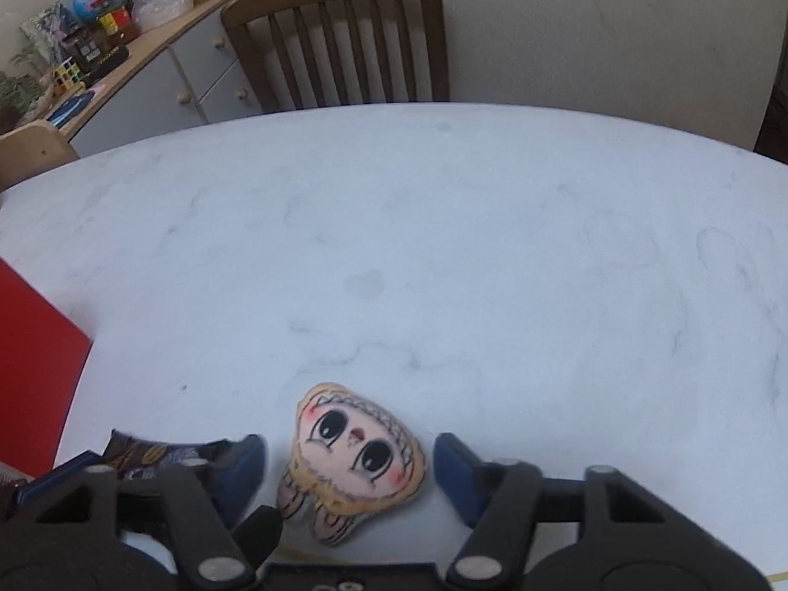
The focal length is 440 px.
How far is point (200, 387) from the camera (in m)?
0.209
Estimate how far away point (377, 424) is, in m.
0.137
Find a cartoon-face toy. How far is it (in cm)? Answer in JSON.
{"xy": [355, 458], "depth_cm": 13.0}
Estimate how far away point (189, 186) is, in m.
0.307
